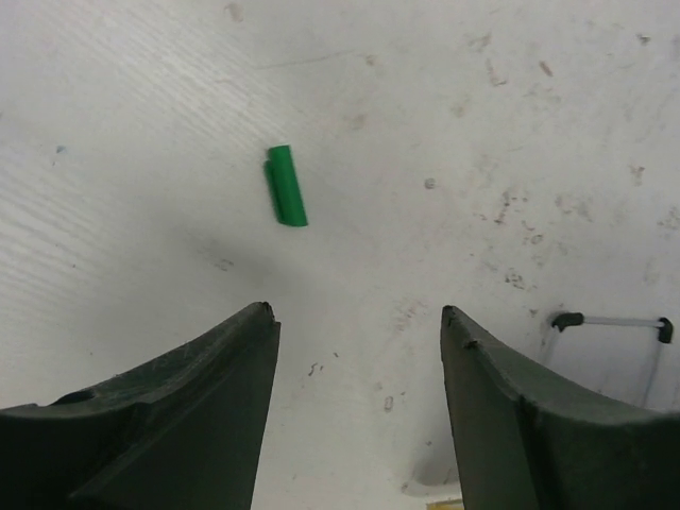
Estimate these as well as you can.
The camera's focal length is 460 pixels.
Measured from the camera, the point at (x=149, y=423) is 6.9 cm away.
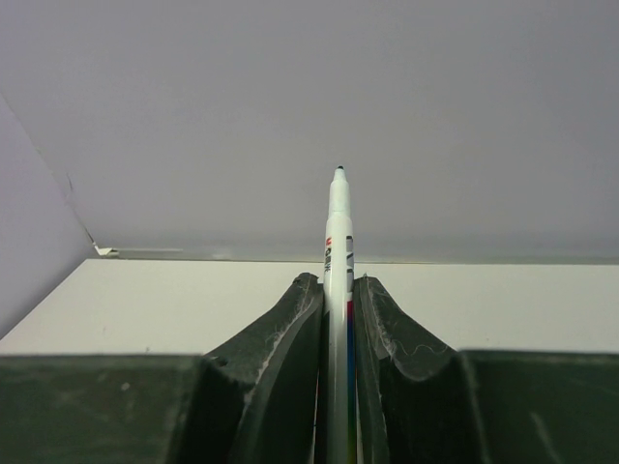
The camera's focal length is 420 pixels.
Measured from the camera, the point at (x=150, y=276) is 86.3 cm away.
